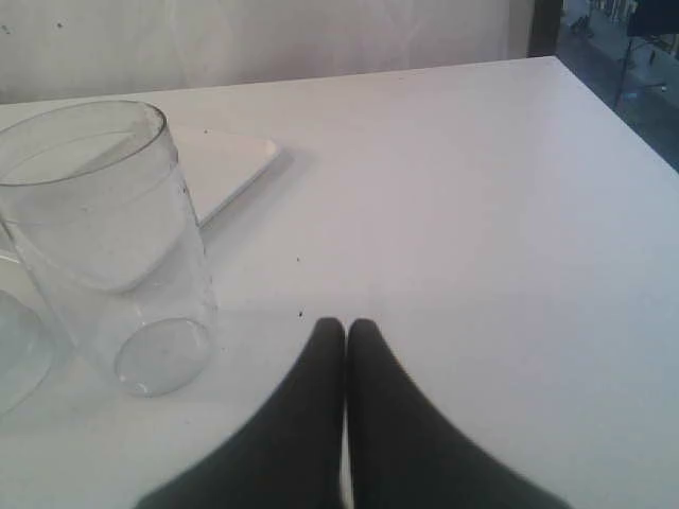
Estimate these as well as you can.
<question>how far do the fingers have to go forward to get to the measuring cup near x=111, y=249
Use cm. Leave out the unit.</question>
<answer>11.8</answer>
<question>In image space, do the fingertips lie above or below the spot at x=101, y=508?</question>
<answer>above</answer>
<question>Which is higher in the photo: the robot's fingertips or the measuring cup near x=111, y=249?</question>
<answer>the measuring cup near x=111, y=249</answer>
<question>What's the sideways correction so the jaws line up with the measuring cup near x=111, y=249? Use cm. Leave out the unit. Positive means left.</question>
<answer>+10.1</answer>
